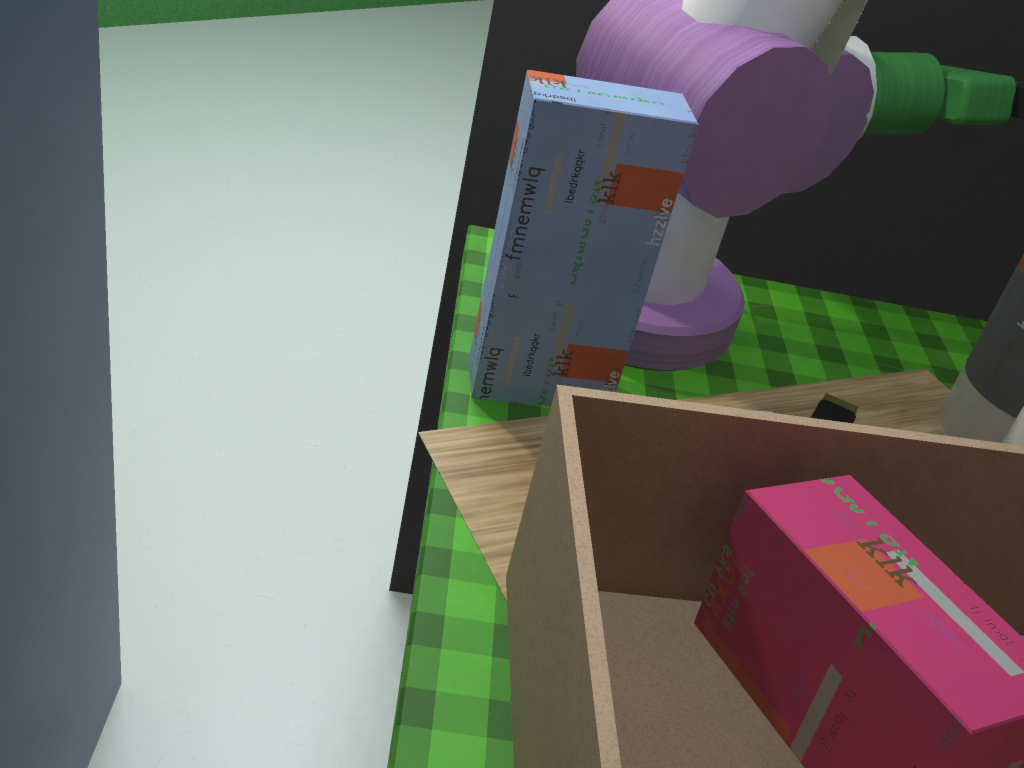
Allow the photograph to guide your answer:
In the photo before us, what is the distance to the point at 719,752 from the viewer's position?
474 millimetres

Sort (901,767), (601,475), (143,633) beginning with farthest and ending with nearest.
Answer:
(143,633) → (601,475) → (901,767)

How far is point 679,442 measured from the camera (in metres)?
0.48

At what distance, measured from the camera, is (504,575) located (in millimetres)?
539

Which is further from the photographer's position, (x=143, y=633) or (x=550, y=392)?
(x=143, y=633)

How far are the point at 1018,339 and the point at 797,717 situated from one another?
33.7 centimetres

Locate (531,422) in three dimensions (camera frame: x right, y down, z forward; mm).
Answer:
(12, 23, 642)

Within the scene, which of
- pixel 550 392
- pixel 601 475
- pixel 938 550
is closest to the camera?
pixel 601 475

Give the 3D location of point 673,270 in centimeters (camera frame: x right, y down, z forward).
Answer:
(10.3, -7.3, 69.7)

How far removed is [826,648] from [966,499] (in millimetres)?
143

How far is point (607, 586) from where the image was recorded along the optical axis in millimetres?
537

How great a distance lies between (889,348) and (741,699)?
0.38 m

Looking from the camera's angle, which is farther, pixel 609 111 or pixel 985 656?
pixel 609 111

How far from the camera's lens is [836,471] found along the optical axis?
0.50 metres

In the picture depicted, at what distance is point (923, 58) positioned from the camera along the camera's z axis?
0.82 m

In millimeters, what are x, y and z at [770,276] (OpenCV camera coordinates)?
(255, -106, 1073)

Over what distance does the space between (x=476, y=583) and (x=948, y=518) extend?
228 millimetres

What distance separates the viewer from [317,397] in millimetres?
1633

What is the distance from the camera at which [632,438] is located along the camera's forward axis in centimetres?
48.0

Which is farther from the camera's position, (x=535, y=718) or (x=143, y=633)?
(x=143, y=633)

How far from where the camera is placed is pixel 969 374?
0.70 meters

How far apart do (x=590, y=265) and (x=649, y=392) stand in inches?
4.87

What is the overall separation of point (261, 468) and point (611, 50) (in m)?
0.98
